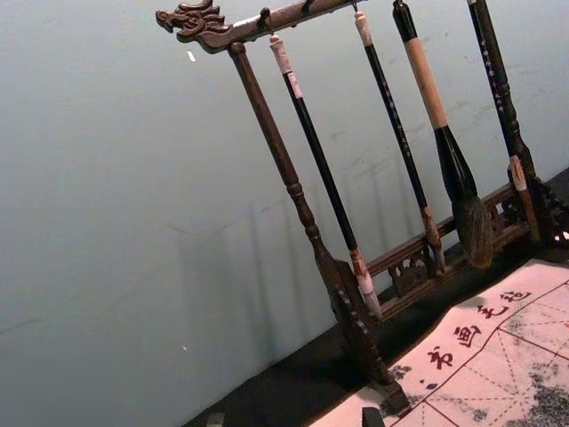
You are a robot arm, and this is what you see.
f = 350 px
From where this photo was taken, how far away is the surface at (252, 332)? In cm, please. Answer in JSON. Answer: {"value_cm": 40.2}
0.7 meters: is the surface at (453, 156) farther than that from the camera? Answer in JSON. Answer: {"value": false}
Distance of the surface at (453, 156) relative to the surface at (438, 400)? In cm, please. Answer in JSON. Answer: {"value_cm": 19.2}
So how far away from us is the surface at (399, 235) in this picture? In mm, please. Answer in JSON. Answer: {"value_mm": 443}
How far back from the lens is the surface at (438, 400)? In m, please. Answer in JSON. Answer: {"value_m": 0.261}
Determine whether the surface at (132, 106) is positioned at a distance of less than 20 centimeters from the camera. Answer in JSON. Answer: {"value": false}
